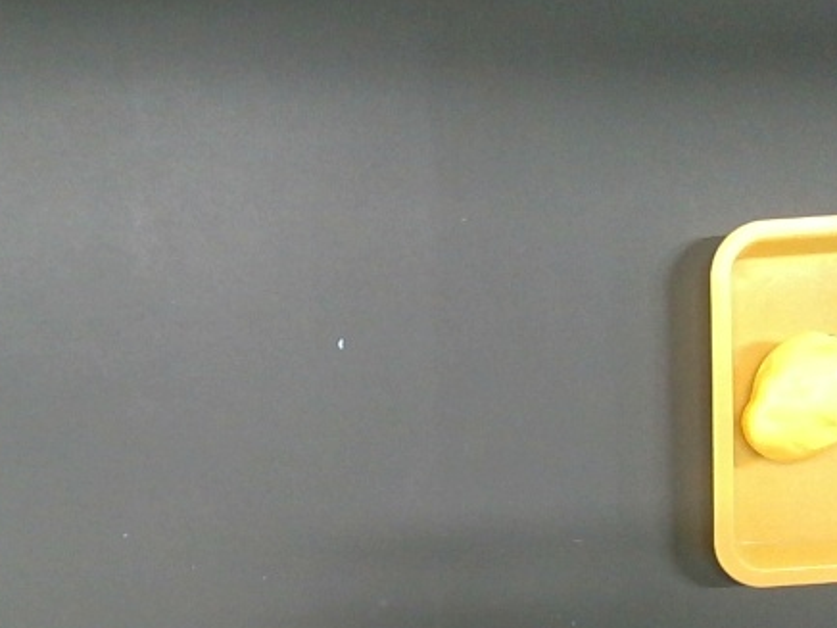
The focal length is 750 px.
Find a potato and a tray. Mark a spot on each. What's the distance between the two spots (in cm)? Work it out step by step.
Potato: pixel (803, 394), depth: about 50.3 cm
Tray: pixel (809, 555), depth: about 54.6 cm
Difference across the image: about 12.2 cm
Depth difference = 54.6 - 50.3 = 4.3 cm
Distance = sqrt(difference across the image^2 + depth difference^2) = sqrt(12.2^2 + 4.3^2) = 12.9 cm
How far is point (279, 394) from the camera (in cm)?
55.4
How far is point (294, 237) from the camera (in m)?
0.543
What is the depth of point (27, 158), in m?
0.539
